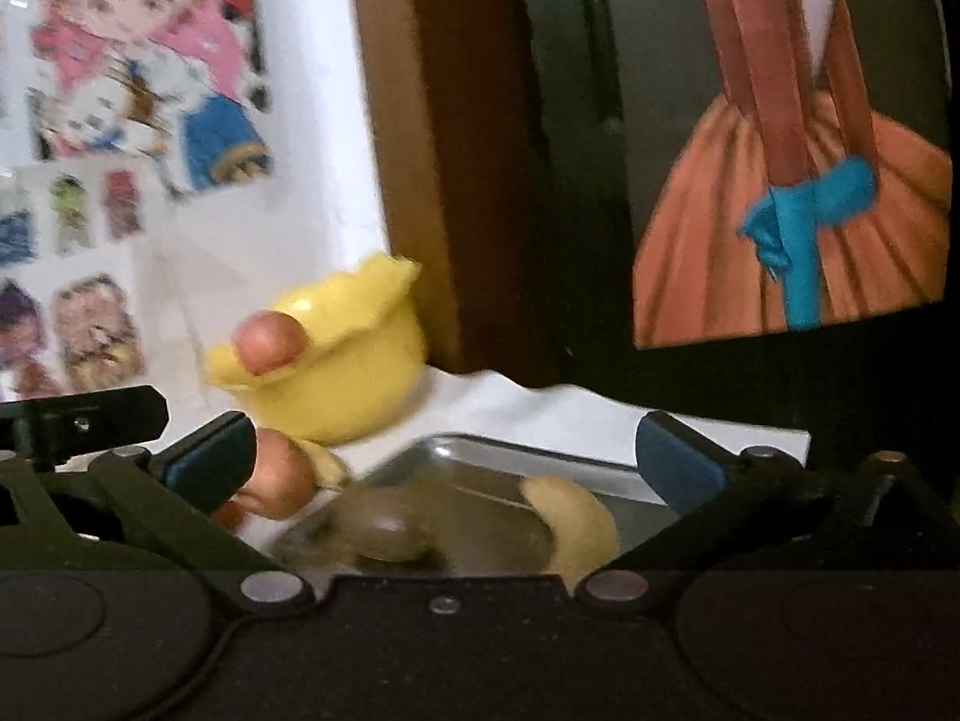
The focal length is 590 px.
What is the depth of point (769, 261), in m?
0.76
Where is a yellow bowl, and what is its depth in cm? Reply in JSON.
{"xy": [362, 363], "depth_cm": 44.8}
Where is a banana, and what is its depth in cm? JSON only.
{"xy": [586, 533], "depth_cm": 29.5}
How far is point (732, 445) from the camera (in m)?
0.40
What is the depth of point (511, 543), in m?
0.34
